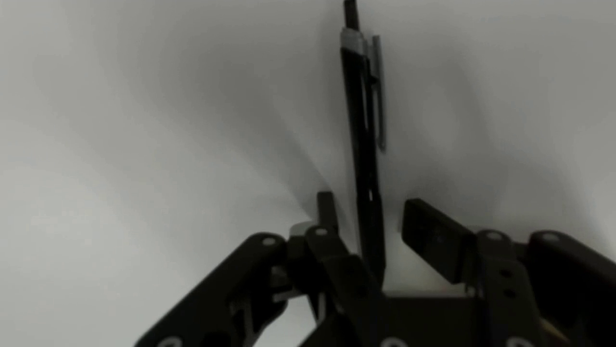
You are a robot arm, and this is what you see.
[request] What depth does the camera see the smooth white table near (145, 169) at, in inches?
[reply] Roughly 7.2in
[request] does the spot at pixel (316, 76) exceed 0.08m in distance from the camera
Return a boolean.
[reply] True
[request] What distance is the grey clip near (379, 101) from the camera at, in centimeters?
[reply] Roughly 14.8cm
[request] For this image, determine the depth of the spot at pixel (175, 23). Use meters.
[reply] Roughly 0.149m
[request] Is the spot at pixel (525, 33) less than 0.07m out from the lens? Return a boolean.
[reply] False
